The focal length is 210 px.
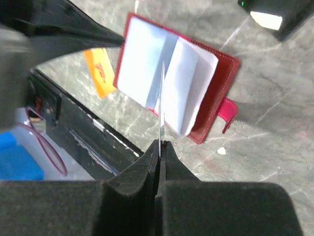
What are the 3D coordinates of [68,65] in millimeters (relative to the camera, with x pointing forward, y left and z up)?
(394, 158, 94)

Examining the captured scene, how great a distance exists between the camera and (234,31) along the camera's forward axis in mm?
200

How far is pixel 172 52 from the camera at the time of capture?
0.241m

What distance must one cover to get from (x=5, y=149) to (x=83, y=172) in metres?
0.302

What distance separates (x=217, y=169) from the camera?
0.245 m

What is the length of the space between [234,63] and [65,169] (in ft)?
1.304

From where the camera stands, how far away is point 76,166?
0.450 m

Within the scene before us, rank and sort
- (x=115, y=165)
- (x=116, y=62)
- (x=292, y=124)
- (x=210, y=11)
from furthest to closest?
1. (x=115, y=165)
2. (x=116, y=62)
3. (x=210, y=11)
4. (x=292, y=124)

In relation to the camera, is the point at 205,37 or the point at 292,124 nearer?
the point at 292,124

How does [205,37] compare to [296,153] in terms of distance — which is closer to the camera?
[296,153]

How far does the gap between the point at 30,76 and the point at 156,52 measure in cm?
35.6

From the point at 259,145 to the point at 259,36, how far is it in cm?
10.3

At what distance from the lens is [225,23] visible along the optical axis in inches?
8.00

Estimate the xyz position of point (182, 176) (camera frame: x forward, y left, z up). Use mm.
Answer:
(82, -10, -22)

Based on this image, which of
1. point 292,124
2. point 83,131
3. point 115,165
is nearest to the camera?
point 292,124

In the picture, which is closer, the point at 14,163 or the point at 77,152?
the point at 77,152

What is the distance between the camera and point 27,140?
59.4cm

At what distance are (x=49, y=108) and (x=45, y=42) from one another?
350mm

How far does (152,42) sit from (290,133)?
0.174 metres

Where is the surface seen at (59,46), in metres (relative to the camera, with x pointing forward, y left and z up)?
(0.156, 0.069, 0.051)

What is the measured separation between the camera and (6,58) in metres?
0.075

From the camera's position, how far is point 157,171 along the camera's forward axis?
3.57 inches

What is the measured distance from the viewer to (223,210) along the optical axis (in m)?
0.030
